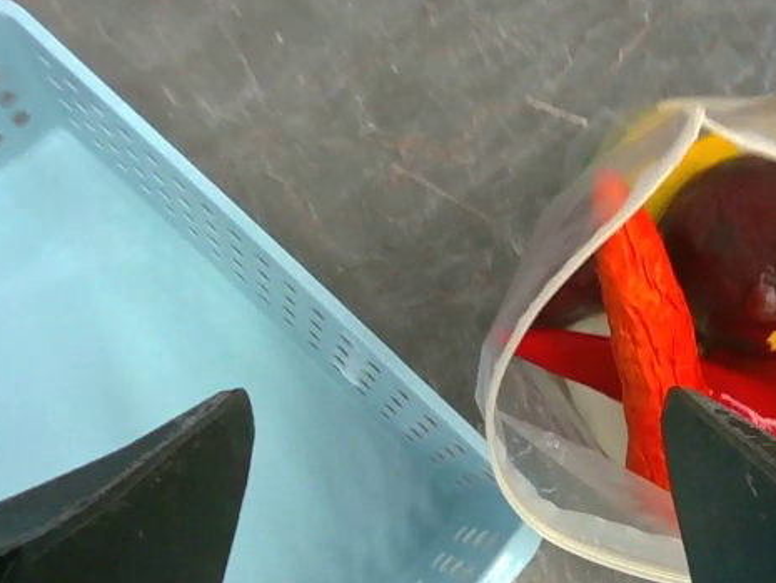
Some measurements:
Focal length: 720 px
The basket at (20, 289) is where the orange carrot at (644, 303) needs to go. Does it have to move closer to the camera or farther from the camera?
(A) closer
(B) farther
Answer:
B
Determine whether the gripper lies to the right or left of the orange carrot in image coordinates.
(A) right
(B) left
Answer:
B
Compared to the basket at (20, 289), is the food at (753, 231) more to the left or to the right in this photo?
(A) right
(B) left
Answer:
A
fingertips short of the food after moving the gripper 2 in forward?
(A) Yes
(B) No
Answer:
A
